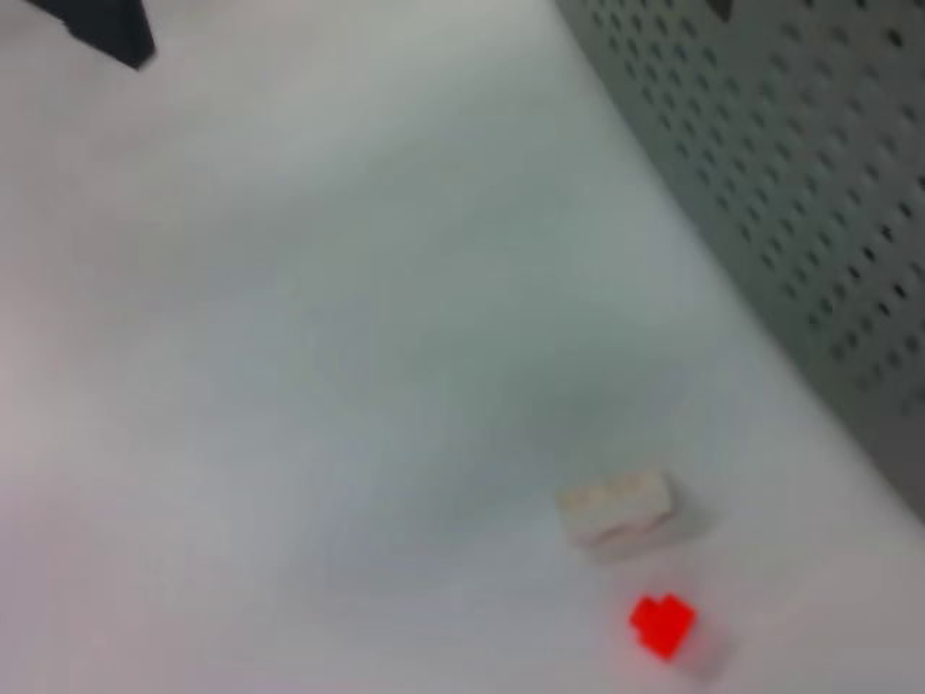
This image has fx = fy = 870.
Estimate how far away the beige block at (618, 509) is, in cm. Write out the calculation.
Actual span ≈ 2.0 cm
Opposite edges: (608, 479), (629, 542)
Span in the image = √((629 − 608)² + (542 − 479)²) = 66 px
Distance = focal length × actual span / span in the image = 870 × 2.0 / 66 = 26.4 cm
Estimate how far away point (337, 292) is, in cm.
29.6
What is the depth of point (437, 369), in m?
0.28
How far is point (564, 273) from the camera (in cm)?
29.3
